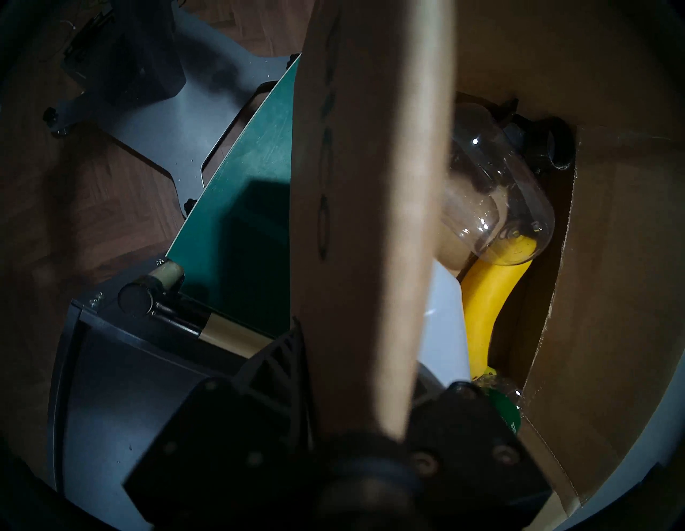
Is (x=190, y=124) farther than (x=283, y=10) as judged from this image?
No

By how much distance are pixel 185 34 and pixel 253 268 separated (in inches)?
41.57

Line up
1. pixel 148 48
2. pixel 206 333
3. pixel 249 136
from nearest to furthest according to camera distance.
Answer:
pixel 206 333 < pixel 249 136 < pixel 148 48

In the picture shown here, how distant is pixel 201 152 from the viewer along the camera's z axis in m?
0.882

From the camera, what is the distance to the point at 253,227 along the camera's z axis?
343mm

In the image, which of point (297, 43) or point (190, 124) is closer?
point (190, 124)

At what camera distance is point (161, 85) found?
2.373 ft

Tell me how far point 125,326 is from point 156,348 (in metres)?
0.037

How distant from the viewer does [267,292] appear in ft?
1.200

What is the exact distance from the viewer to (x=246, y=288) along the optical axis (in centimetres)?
35.5

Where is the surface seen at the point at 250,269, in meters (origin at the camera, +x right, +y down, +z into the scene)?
(-0.121, 0.008, 0.352)

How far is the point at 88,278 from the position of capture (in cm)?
87.8

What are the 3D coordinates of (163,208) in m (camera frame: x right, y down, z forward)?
(-0.680, -0.215, 0.945)

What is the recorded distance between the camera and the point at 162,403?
0.953ft

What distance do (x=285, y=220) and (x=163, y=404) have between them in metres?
0.286

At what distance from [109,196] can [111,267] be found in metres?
0.275

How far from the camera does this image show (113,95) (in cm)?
69.4

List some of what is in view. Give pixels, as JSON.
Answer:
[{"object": "banana", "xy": [488, 296]}, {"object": "clear plastic bottle", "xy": [497, 207]}]
